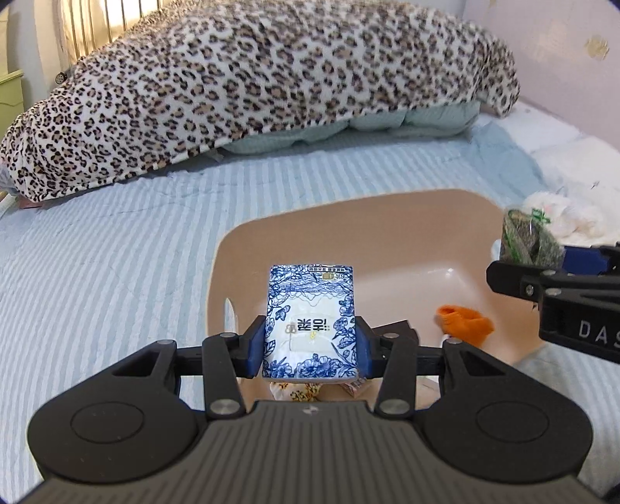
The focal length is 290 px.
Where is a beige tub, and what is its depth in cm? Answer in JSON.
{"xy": [418, 251], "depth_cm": 33.6}
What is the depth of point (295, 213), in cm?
27.4
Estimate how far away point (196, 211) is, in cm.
46.4
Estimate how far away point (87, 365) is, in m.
0.249
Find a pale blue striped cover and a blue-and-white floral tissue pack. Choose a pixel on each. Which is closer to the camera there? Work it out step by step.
Pale blue striped cover: pixel (104, 273), depth: about 35.6 cm
Blue-and-white floral tissue pack: pixel (310, 312), depth: about 13.0 cm
Comparison: 13.0 < 35.6
Answer: blue-and-white floral tissue pack
